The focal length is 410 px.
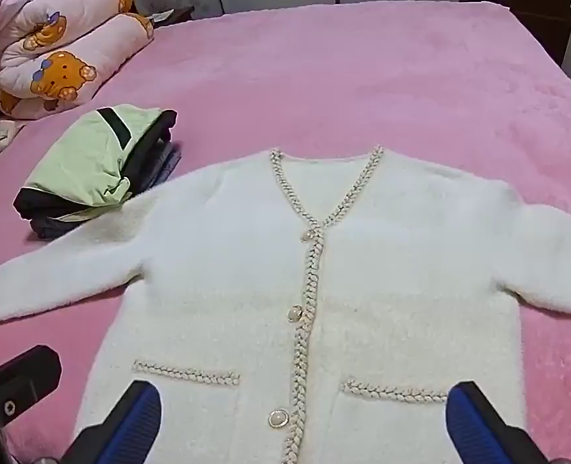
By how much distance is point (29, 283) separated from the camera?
0.626 metres

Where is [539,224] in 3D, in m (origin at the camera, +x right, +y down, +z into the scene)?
(0.368, -0.020, 0.505)

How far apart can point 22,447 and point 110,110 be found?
69.6 centimetres

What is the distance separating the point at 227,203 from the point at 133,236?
0.556ft

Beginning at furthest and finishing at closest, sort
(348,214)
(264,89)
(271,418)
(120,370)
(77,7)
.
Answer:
(77,7) → (264,89) → (348,214) → (120,370) → (271,418)

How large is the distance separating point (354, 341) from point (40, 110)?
141.0 centimetres

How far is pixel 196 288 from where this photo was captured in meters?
0.543

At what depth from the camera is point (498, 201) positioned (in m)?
0.545

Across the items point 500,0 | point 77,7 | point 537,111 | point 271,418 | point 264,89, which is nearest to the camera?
point 271,418

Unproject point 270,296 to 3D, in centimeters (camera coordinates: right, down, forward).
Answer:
(-2.0, 8.2, 51.1)

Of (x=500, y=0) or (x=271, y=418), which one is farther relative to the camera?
(x=500, y=0)

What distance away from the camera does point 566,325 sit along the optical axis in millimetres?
402

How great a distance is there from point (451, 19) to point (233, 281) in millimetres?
1202

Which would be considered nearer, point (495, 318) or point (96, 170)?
point (495, 318)

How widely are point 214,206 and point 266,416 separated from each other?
1.182ft

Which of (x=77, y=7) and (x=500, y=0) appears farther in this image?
(x=500, y=0)

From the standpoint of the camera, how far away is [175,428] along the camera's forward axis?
1.350 feet

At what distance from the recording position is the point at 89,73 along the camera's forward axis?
4.058ft

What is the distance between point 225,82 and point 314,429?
93.9 cm

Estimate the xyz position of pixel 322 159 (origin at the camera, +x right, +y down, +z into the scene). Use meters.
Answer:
(0.064, -0.129, 0.710)

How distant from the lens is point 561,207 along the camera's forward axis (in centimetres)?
52.4

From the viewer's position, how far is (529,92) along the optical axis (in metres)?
0.768

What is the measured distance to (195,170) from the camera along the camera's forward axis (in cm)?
77.0
